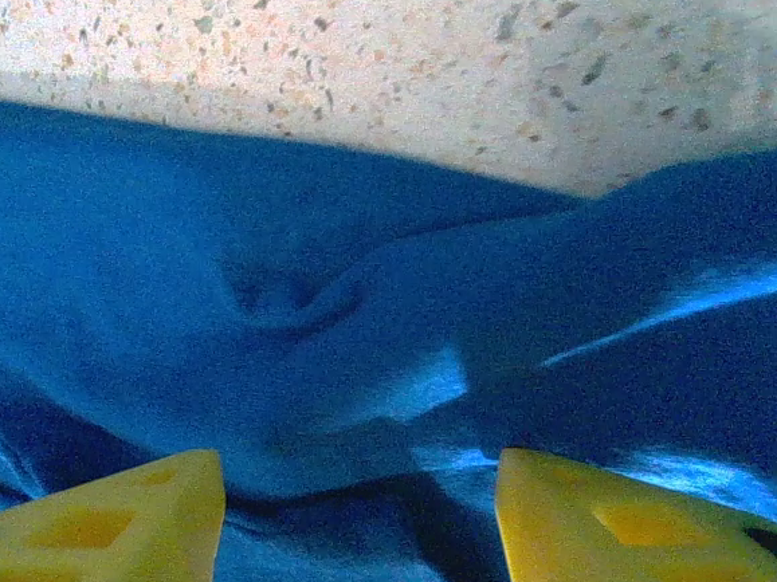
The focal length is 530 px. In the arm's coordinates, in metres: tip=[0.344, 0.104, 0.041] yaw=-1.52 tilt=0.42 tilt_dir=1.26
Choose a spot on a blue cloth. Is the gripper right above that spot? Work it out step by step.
Blue cloth: at (356, 322)
Going straight down, the gripper lands at: (394, 417)
Error right in the image ≈ -0.009 m
Error up in the image ≈ 0.019 m
Image right, in the arm's axes = (cos(yaw), sin(yaw)) = (cos(-1.52), sin(-1.52)) = (0.051, -0.999)
Image up, in the arm's axes = (-sin(yaw), cos(yaw)) = (0.999, 0.051)
Move = error right × image right + error up × image up = -0.009 × (0.051, -0.999) + 0.019 × (0.999, 0.051) = (0.019, 0.010) m
Target = tip + move = (0.344, 0.104) + (0.019, 0.010) = (0.363, 0.114) m
Length of the move = √(0.019² + 0.010²) = 0.021 m
Lined up (within 0.02 m)? 0.021 ≥ 0.02, so no
